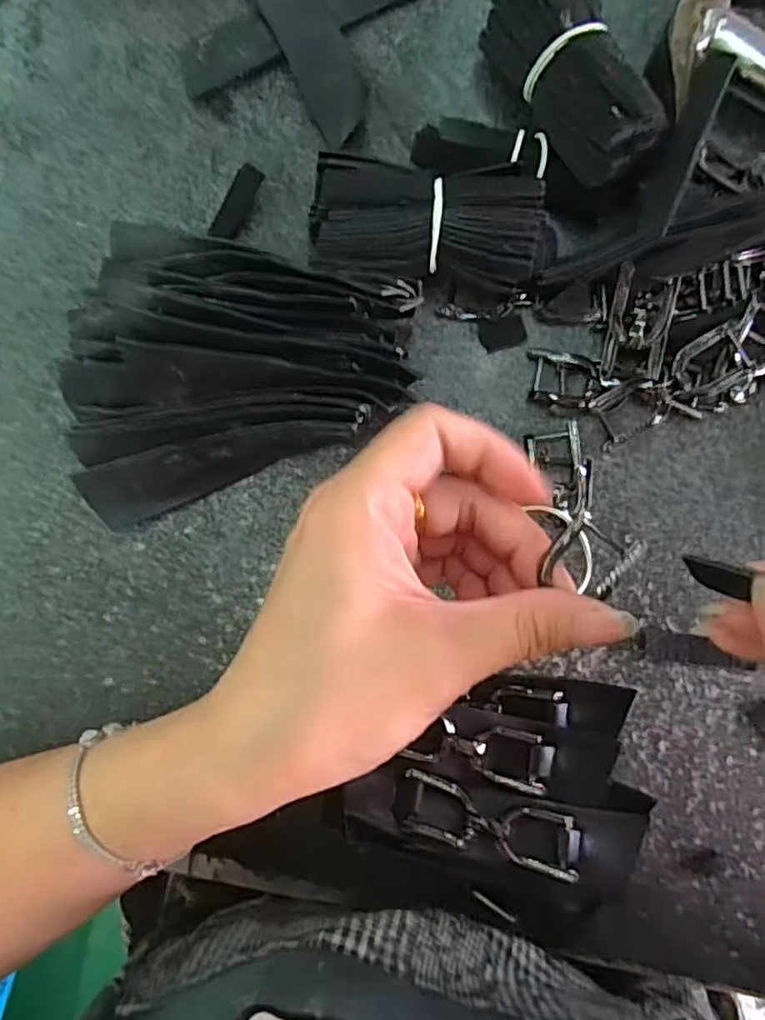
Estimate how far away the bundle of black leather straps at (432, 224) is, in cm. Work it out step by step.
Edges: (309, 218), (555, 235)
True size ≈ 10.1 cm
Size in pixels = √((555 - 309)² + (235 - 218)²) = 247 px
Focal length ≈ 660 px
Depth = focal length × true size / size in pixels = 660 × 10.1 / 247 = 27.0 cm
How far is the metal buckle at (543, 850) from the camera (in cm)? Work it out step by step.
Edges: (497, 843), (581, 843)
True size ≈ 3.2 cm
Size in pixels = 581 - 497 = 84 px
Depth = focal length × true size / size in pixels = 660 × 3.2 / 84 = 25.1 cm
